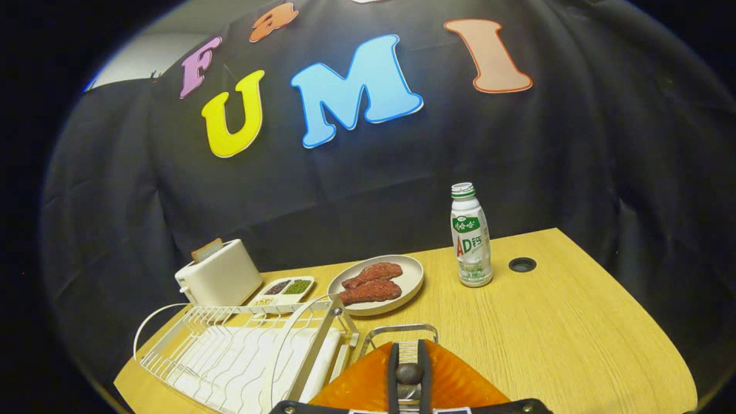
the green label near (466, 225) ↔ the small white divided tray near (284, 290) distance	430 mm
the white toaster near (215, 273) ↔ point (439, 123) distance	629 mm
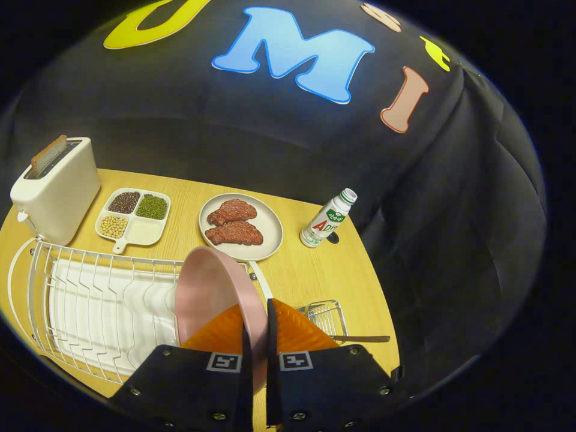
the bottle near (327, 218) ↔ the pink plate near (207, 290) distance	299 mm
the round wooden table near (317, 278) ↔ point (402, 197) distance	568 mm
